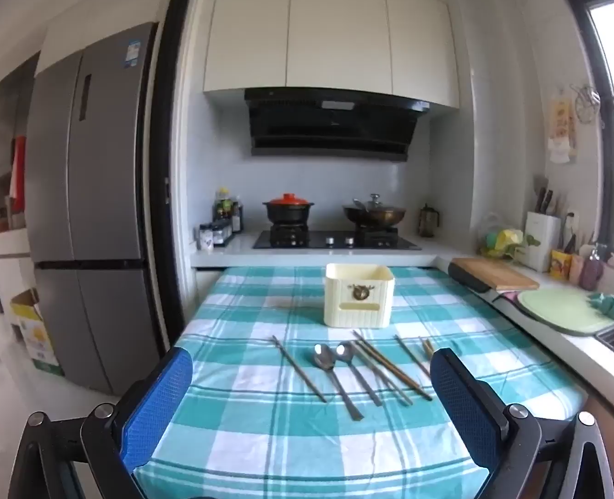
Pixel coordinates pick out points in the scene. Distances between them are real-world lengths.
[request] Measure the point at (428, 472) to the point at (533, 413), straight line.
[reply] The actual distance between the point at (428, 472) and the point at (533, 413) is close to 244 millimeters.
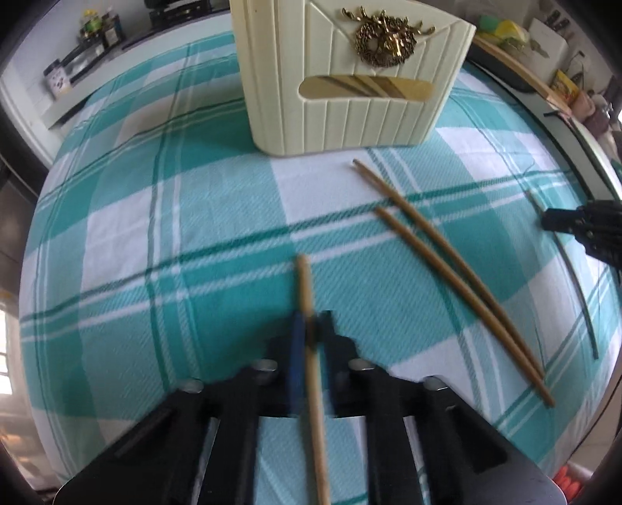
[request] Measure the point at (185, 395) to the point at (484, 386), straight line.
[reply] The actual distance between the point at (185, 395) and the point at (484, 386) is close to 166 millimeters.
